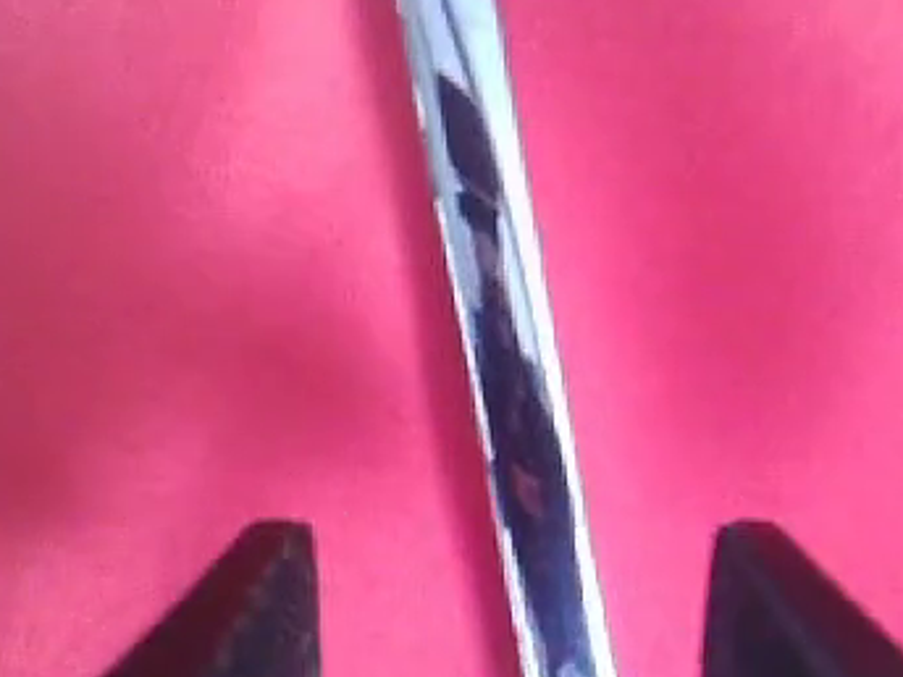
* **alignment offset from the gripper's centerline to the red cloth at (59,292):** left 5 cm and up 2 cm
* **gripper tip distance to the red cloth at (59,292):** 6 cm
